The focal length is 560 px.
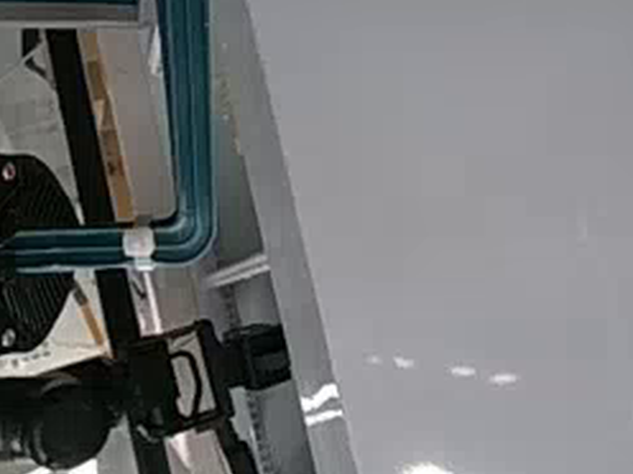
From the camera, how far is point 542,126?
0.911 feet

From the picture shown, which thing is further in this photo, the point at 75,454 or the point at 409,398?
the point at 75,454

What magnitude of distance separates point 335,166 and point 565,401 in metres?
0.14

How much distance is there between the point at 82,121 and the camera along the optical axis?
770mm

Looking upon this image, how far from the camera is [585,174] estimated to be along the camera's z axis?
278 millimetres

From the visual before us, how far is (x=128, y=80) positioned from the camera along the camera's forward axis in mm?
852

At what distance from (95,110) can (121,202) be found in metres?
0.15

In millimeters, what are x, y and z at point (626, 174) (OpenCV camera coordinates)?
(147, -30, 285)

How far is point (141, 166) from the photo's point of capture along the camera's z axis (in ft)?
2.75

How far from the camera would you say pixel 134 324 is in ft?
2.37

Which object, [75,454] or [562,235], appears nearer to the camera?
[562,235]

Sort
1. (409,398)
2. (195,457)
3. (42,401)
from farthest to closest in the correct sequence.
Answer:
(195,457) → (42,401) → (409,398)

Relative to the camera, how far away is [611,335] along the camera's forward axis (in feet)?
0.87

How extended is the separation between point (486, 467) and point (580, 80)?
19.0cm

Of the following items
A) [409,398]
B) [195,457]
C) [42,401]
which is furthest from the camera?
[195,457]

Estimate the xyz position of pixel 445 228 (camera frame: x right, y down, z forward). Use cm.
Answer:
(5.5, -0.4, 25.1)

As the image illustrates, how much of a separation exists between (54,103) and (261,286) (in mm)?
434

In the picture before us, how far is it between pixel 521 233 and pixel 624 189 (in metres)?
0.06

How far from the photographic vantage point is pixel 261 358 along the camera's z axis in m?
0.56

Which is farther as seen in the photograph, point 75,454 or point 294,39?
point 75,454

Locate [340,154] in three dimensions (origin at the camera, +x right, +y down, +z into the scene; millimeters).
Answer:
(10, -36, 245)

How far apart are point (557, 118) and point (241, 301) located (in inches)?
22.68

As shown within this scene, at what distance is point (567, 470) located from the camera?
0.24 m
